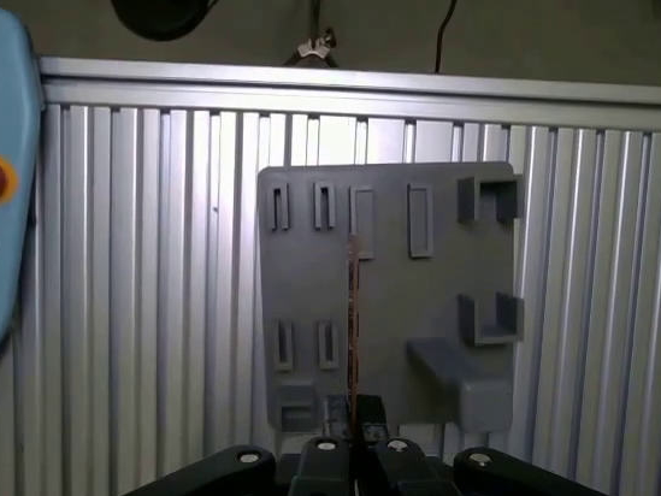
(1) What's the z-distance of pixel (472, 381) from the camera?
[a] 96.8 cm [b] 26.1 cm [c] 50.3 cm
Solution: b
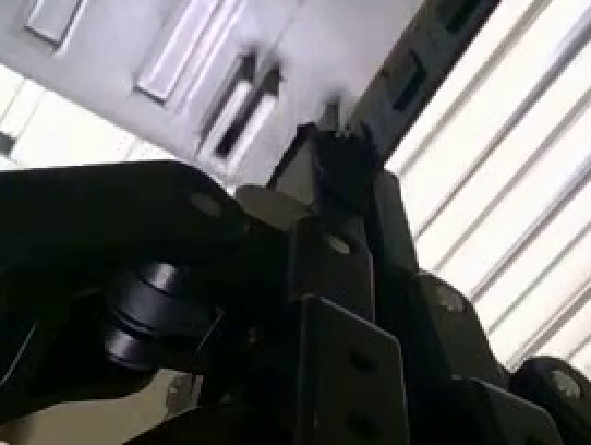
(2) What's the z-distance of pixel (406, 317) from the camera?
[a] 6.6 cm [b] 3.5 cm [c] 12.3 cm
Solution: c
